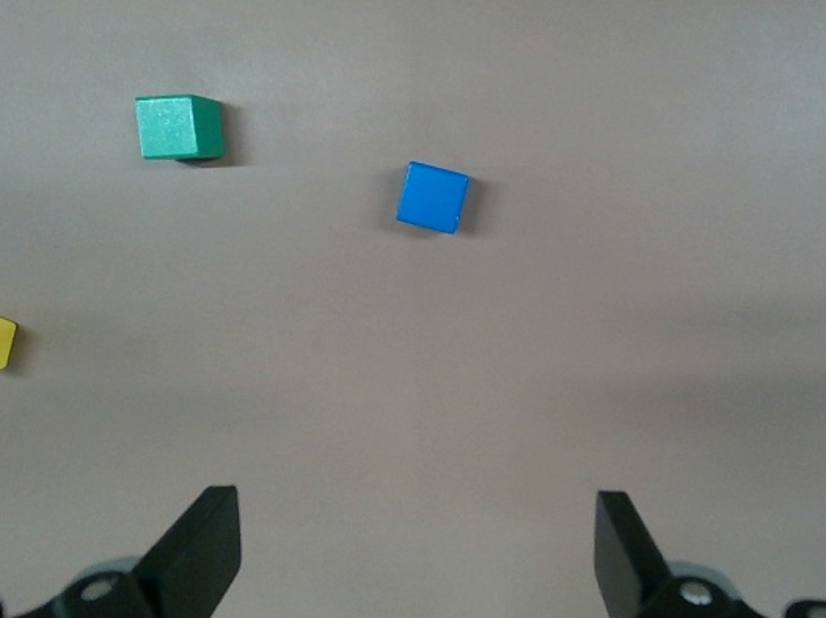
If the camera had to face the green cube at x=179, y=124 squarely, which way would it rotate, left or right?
left
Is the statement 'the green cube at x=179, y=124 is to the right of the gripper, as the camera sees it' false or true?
false
